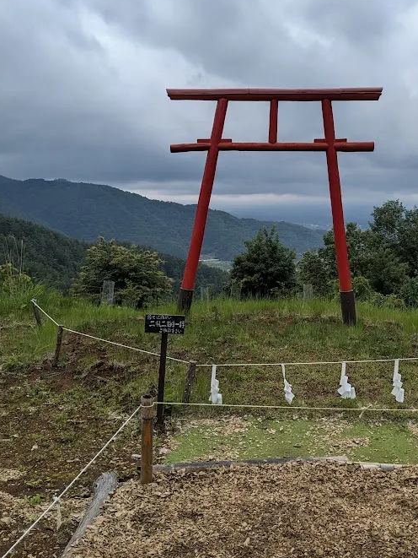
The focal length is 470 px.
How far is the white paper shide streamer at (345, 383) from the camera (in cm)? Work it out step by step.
Edge pixels: (343, 361), (351, 399)
Real size ≈ 41.6 cm
Size in the image = √((351 - 343)² + (399 - 361)²) = 39 px
Distance from the camera = focal length · real size / size in the image = 470 · 41.6 / 39 = 501.3 cm
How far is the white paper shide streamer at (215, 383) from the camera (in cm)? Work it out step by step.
Edge pixels: (215, 365), (215, 404)
Real size ≈ 41.0 cm
Size in the image = 404 - 365 = 39 px
Distance from the camera = focal length · real size / size in the image = 470 · 41.0 / 39 = 494.1 cm
